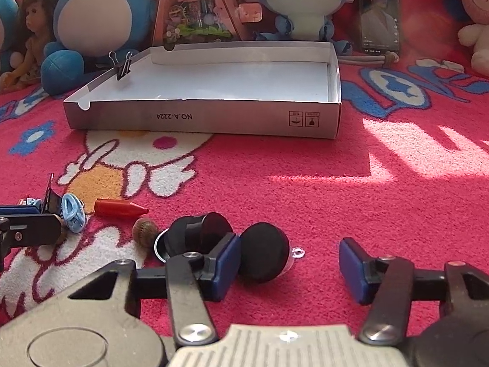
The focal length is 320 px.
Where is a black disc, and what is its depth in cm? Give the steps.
Pixel: (263, 242)
Endpoints: (263, 282), (265, 222)
Apparent size = √((265 - 263)² + (282 - 222)²) = 60 px
Actual size ≈ 3.2 cm
Depth = focal length × actual size / apparent size = 320 × 3.2 / 60 = 17.1 cm
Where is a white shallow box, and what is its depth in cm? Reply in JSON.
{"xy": [271, 88], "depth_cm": 37.5}
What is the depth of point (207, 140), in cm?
28.1
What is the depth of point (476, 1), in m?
0.435
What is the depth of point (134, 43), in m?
0.492
